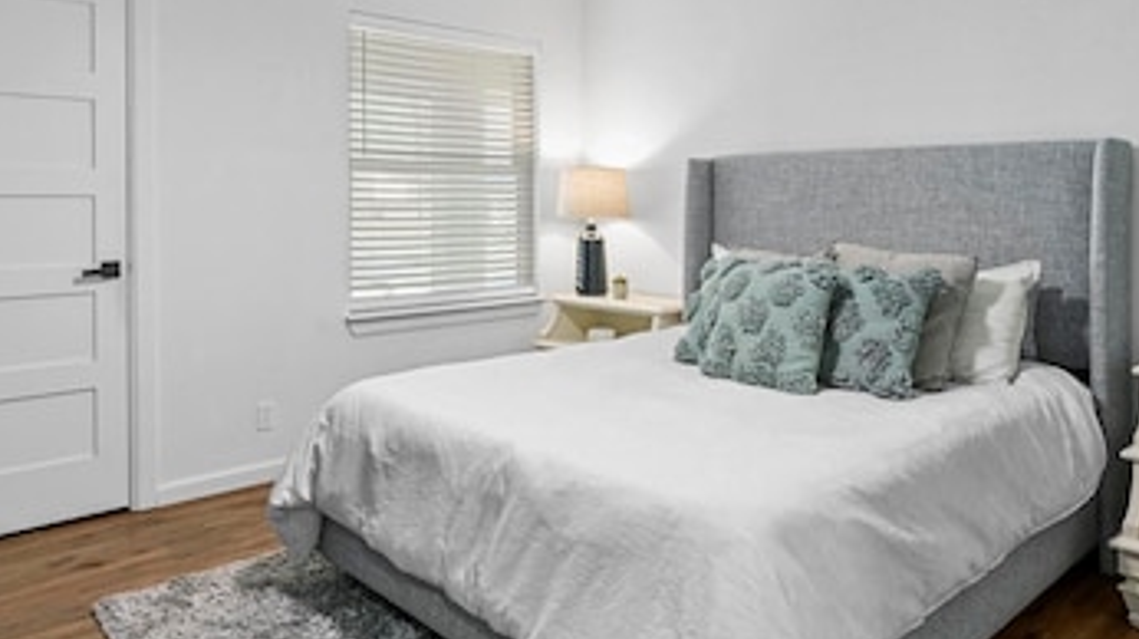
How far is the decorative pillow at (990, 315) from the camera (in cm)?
281.9
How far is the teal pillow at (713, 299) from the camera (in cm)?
310.5
